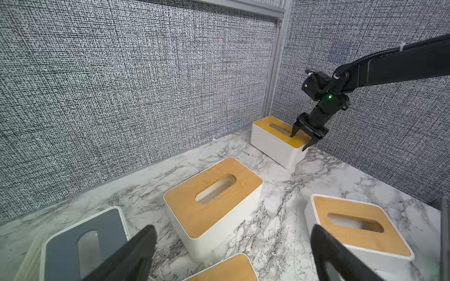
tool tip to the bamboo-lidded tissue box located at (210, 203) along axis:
17.6 cm
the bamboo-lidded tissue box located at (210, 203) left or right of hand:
left
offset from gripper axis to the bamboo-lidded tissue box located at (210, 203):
4.1 cm to the left, 16.4 cm down
